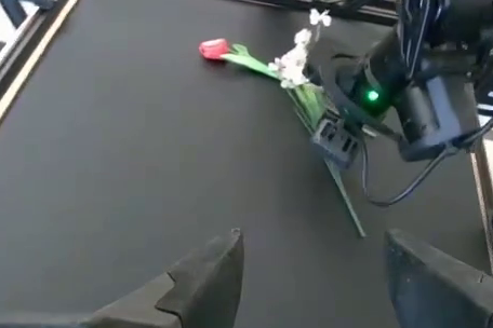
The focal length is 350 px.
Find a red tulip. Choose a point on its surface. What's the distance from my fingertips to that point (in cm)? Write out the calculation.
Where the fingertips would meet: at (318, 247), depth ~ 11.0 cm
Red tulip: at (214, 48), depth ~ 56.8 cm
Ahead = object depth - fingertip depth = 56.8 - 11.0 = 45.8 cm
Right of the fingertips ~ -12.5 cm
Down from the fingertips ~ -24.5 cm
Straight-line distance = sqrt(ahead**2 + right**2 + down**2) = sqrt(45.8**2 + (-12.5)**2 + (-24.5)**2) = 53.4 cm
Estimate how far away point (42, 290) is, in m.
0.39
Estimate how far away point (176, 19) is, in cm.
62.2
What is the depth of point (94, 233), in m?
0.42
